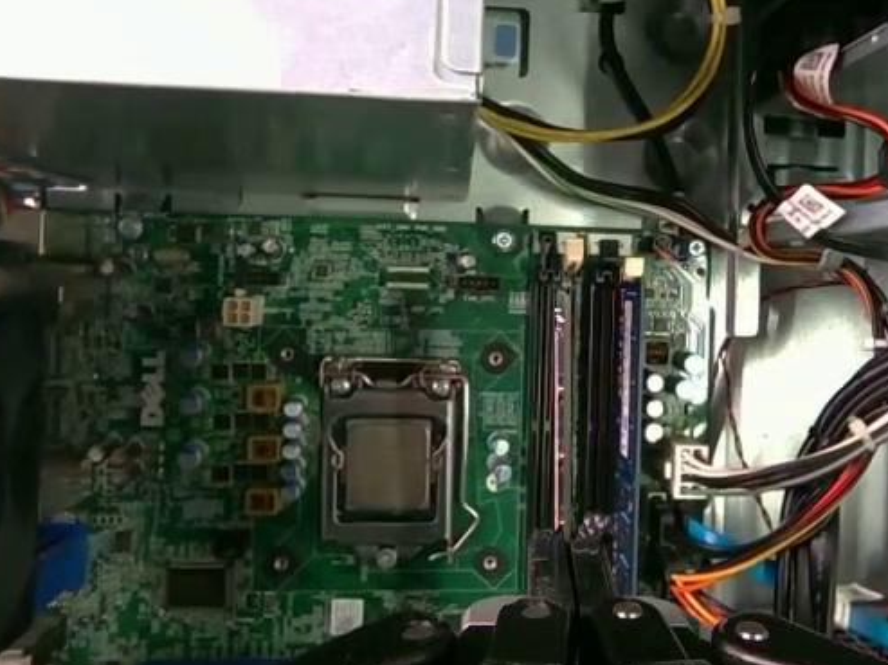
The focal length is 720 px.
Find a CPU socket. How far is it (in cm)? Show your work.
Location: (395, 415)
Edges: (394, 361), (394, 545)
Apparent size = 545 - 361 = 184 px
Physical size ≈ 6.5 cm
Distance = focal length × physical size / apparent size = 720 × 6.5 / 184 = 25.4 cm
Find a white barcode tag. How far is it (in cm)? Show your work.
Location: (807, 209)
Edges: (791, 195), (828, 226)
Apparent size = √((828 - 791)² + (226 - 195)²) = 48 px
Physical size ≈ 1.4 cm
Distance = focal length × physical size / apparent size = 720 × 1.4 / 48 = 21.0 cm
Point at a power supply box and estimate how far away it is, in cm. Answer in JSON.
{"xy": [199, 15], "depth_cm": 11.7}
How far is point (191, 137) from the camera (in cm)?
16.0
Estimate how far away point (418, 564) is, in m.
0.259
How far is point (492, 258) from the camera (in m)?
0.263
